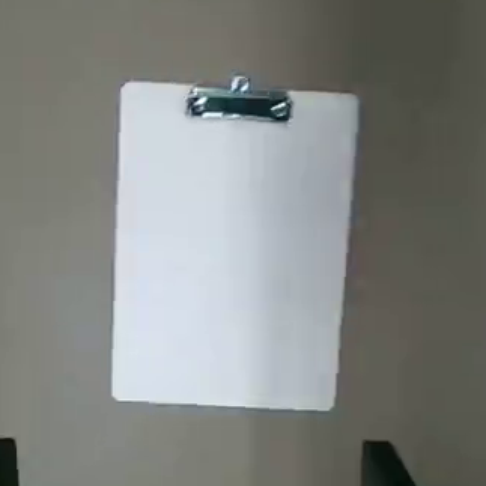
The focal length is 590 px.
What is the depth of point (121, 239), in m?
0.559
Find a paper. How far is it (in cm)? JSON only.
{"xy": [232, 206], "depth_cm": 55.7}
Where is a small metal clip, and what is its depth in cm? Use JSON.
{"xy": [236, 103], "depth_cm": 54.4}
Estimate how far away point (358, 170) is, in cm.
55.3
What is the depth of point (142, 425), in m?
0.580
